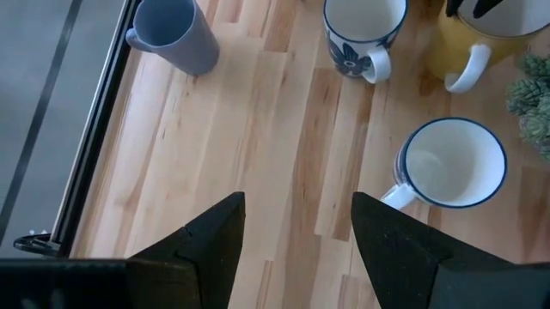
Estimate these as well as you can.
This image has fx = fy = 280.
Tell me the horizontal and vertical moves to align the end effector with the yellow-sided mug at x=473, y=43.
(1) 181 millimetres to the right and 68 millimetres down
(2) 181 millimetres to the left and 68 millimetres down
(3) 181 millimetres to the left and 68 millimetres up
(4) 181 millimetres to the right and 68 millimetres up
4
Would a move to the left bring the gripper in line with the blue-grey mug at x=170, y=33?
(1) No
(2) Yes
2
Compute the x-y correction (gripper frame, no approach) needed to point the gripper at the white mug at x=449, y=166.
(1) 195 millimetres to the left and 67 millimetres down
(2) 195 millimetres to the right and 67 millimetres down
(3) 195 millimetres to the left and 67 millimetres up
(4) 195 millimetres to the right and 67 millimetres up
2
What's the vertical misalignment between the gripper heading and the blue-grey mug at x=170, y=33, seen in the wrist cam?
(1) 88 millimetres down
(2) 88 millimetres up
2
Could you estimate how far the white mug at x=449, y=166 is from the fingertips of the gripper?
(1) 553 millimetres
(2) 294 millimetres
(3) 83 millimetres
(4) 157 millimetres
2
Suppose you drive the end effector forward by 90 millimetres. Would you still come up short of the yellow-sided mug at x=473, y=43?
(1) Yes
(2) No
1
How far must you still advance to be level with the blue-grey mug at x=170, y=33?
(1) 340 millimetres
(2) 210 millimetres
1
